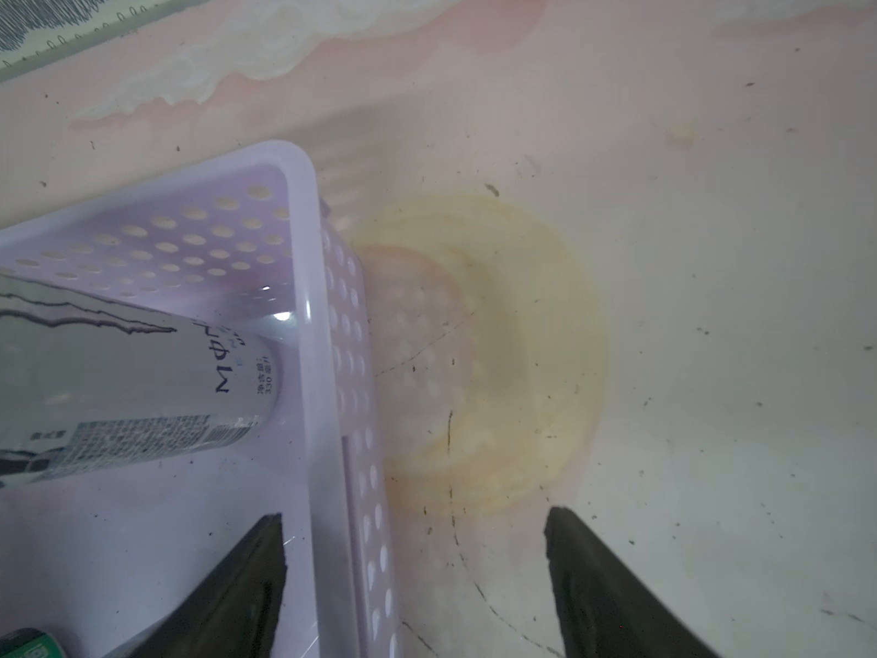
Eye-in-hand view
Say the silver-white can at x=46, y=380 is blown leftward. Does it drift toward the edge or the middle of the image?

the edge

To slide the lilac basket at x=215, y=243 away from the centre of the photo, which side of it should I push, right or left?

right

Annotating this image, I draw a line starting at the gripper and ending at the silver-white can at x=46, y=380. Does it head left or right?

left

